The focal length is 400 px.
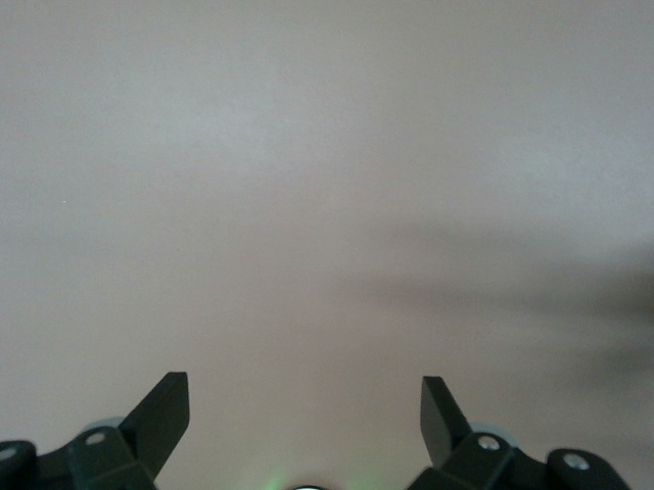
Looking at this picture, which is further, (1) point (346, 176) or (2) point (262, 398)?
(2) point (262, 398)

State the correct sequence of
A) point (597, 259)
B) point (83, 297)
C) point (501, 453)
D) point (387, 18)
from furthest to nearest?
point (83, 297), point (597, 259), point (387, 18), point (501, 453)

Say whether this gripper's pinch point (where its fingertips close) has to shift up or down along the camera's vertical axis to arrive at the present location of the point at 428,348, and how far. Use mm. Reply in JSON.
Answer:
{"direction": "down", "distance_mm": 101}

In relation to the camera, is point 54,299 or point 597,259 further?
point 54,299

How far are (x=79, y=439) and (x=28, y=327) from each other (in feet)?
2.394

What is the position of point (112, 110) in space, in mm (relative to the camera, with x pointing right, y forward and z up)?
(-337, 610, 216)

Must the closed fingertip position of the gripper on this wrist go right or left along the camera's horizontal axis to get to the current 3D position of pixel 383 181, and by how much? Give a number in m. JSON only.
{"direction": "right", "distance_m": 0.093}

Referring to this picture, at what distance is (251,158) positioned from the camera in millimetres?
613

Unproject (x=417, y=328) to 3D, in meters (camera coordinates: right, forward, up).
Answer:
(0.142, 0.647, -0.129)

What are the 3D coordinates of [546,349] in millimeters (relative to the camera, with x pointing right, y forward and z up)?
(353, 643, -164)

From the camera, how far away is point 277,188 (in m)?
0.619

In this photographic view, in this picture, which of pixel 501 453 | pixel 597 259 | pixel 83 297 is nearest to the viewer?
pixel 501 453

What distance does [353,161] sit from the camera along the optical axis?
1.993 ft

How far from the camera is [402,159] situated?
0.604 meters

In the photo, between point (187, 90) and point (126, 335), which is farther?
point (126, 335)

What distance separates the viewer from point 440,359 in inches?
25.75

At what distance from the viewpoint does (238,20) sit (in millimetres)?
581

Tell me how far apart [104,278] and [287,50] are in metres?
0.470

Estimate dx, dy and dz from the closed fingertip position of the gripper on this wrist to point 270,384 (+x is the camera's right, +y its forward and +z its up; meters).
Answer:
(-0.092, 0.510, -0.168)

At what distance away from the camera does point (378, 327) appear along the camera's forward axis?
65.0cm

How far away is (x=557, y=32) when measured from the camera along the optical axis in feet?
1.856

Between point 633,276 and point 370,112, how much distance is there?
1.591 feet

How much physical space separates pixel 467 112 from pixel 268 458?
66.6 cm

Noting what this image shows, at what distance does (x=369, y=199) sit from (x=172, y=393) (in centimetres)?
50.9

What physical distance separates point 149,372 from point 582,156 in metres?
0.783

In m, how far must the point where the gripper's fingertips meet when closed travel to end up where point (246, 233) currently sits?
0.492

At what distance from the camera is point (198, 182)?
62.2 centimetres
